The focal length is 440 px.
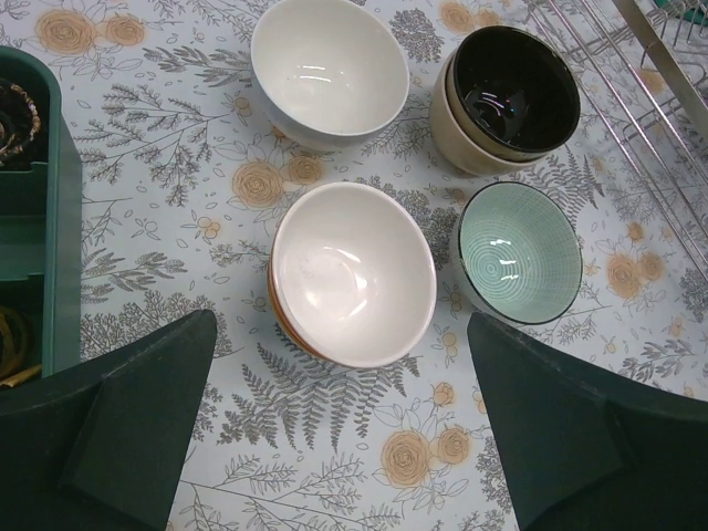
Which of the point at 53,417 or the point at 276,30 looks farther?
the point at 276,30

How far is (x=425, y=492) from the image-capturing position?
1.050 ft

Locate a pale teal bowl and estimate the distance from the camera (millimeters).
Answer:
(518, 251), 368 millimeters

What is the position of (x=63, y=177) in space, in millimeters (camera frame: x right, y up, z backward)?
(-153, 50, -233)

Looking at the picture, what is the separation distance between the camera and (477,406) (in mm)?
349

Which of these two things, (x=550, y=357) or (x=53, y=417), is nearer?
(x=53, y=417)

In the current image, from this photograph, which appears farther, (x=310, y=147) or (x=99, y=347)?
(x=310, y=147)

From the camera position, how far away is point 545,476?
0.309 ft

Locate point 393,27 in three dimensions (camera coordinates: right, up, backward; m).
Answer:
(0.046, 0.234, -0.416)

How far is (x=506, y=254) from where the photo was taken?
1.215ft

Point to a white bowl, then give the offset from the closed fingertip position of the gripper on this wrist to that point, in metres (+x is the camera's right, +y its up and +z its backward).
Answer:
[352,273], offset (0.006, 0.015, -0.169)

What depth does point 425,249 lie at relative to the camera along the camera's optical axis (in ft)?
0.97

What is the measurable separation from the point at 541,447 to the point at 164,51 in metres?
0.38

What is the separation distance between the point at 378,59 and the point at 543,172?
206 millimetres

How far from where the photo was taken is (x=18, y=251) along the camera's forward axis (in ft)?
0.91

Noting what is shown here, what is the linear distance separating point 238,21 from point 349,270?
0.24 metres

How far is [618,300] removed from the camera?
0.42 m

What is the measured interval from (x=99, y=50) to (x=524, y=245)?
0.37 metres

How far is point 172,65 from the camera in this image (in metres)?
0.34

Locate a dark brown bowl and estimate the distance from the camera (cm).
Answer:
(516, 89), 37.2 cm
